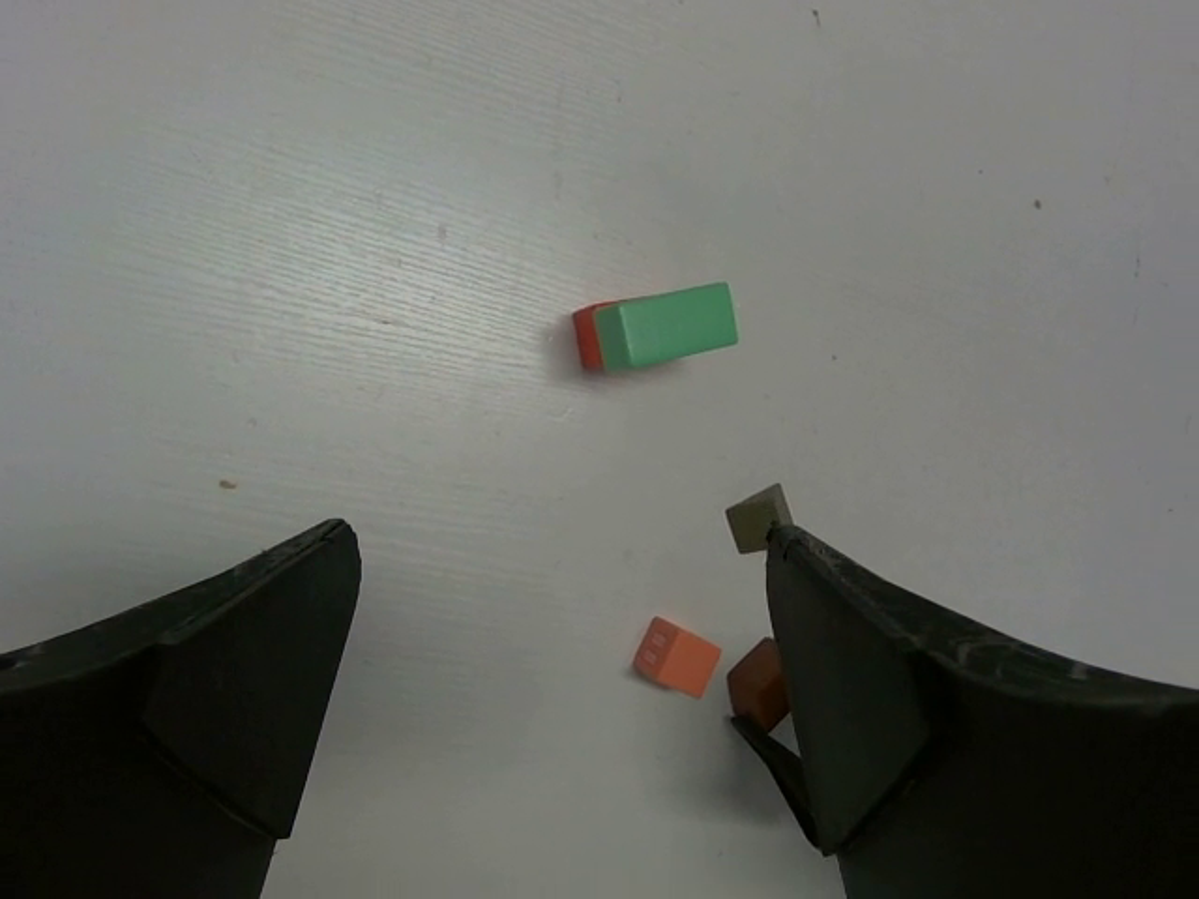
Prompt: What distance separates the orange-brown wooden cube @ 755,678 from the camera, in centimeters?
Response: 41.0 centimeters

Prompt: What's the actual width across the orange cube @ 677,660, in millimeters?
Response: 40 millimeters

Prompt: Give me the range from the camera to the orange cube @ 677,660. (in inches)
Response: 15.0 inches

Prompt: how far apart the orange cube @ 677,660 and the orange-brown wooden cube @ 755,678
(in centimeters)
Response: 6.0 centimeters

